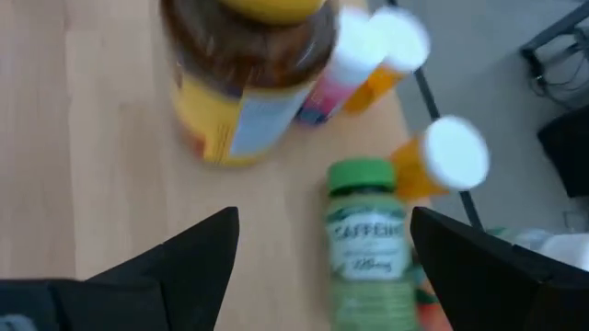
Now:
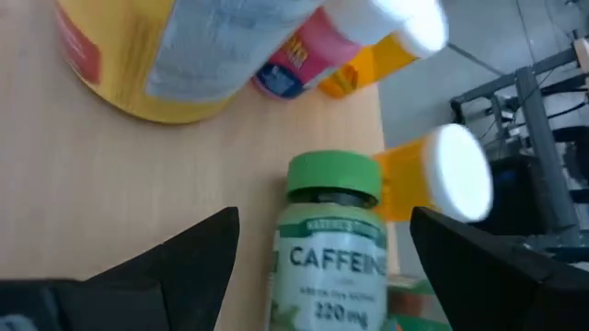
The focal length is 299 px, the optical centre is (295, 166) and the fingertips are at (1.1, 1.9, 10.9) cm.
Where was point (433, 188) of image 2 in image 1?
[430, 172]
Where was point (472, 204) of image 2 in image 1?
[469, 176]
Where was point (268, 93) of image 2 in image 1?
[304, 125]
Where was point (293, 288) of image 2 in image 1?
[338, 254]
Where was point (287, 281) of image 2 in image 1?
[335, 250]
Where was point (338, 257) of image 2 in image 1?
[365, 229]
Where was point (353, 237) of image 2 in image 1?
[375, 214]
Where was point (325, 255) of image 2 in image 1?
[356, 229]
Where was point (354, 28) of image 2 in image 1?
[347, 78]
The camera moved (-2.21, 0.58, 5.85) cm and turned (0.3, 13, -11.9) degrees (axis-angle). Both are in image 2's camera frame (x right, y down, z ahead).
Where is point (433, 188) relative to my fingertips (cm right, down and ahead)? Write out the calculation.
In image 1: (430, 172)
Lens distortion: small
Without the rotation = (430, 172) rotated by (-0.3, -13, 11.9) degrees = (351, 192)
Disparity in x = 351 - 433 = -82 px
Pixels from centre = 351 - 295 = 56 px
Depth = (focal length * move right - pixels from centre * move ahead) / disparity = (299 * (-2.21) - 56 * 5.85) / (-82) = (-660.79 - 327.6) / (-82) = -988.39 / (-82) = 12.1 cm
Right of the camera = (x - centre x) * depth / focal length = (433 - 295) * 12.1 / 299 = 5.6 cm
Down from the camera = (y - centre y) * depth / focal length = (188 - 166) * 12.1 / 299 = 0.9 cm
From the fingertips = (right, down, depth) - fingertips = (5.6, 0.9, 12.1) - (1.1, 1.9, 10.9) = (4.5, -1.0, 1.2) cm
Between the fingers? maybe
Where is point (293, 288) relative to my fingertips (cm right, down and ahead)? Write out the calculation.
In image 1: (338, 254)
Lens distortion: small
Without the rotation = (338, 254) rotated by (-0.3, -13, 11.9) degrees = (251, 256)
Disparity in x = 251 - 293 = -42 px
Pixels from centre = 251 - 295 = -44 px
Depth = (focal length * move right - pixels from centre * move ahead) / disparity = (299 * (-2.21) - (-44) * 5.85) / (-42) = (-660.79 - (-257.4)) / (-42) = -403.39 / (-42) = 9.6 cm
Right of the camera = (x - centre x) * depth / focal length = (293 - 295) * 9.6 / 299 = -0.1 cm
Down from the camera = (y - centre y) * depth / focal length = (288 - 166) * 9.6 / 299 = 3.9 cm
From the fingertips = (right, down, depth) - fingertips = (-0.1, 3.9, 9.6) - (1.1, 1.9, 10.9) = (-1.2, 2.0, -1.3) cm
Between the fingers? maybe
